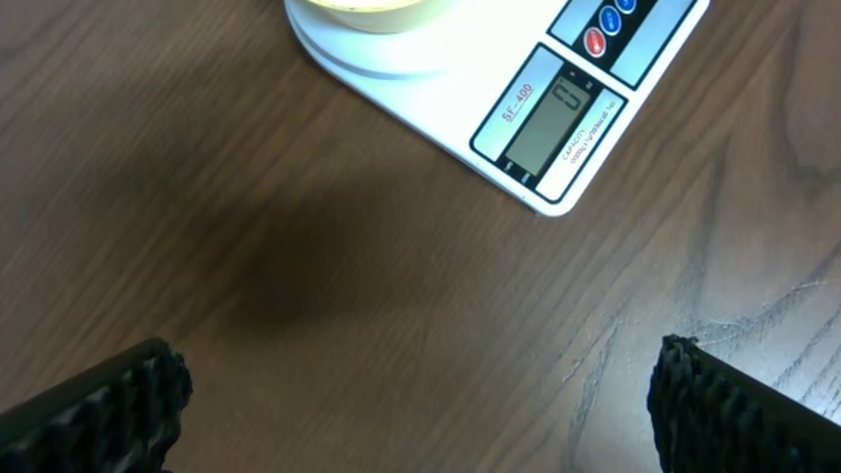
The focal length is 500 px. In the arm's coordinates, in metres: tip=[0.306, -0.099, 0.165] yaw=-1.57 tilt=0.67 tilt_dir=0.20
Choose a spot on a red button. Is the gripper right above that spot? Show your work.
Red button: at (594, 36)
Where the gripper would land: (470, 327)
Gap right in the picture: about 0.067 m
Gap up in the picture: about 0.149 m
Picture right, in the arm's axes = (cos(yaw), sin(yaw)) = (cos(-1.57), sin(-1.57)) = (0.001, -1.000)
Picture up, in the arm's axes = (-sin(yaw), cos(yaw)) = (1.000, 0.001)
Move = gap right * picture right + gap up * picture up = 0.067 * (0.001, -1.000) + 0.149 * (1.000, 0.001) = (0.149, -0.067) m
Goal = tip + move = (0.306, -0.099) + (0.149, -0.067) = (0.455, -0.166) m
Distance to move = sqrt(0.149^2 + (-0.067)^2) = 0.163 m
Lined up (within 0.02 m)? 0.163 >= 0.02, so no
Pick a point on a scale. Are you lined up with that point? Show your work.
Scale: at (519, 79)
Where the gripper would land: (470, 327)
Gap right in the picture: about 0.027 m
Gap up in the picture: about 0.126 m
Picture right, in the arm's axes = (cos(yaw), sin(yaw)) = (cos(-1.57), sin(-1.57)) = (0.001, -1.000)
Picture up, in the arm's axes = (-sin(yaw), cos(yaw)) = (1.000, 0.001)
Move = gap right * picture right + gap up * picture up = 0.027 * (0.001, -1.000) + 0.126 * (1.000, 0.001) = (0.126, -0.027) m
Goal = tip + move = (0.306, -0.099) + (0.126, -0.027) = (0.432, -0.126) m
Distance to move = sqrt(0.126^2 + (-0.027)^2) = 0.129 m
Lined up (within 0.02 m)? 0.129 >= 0.02, so no
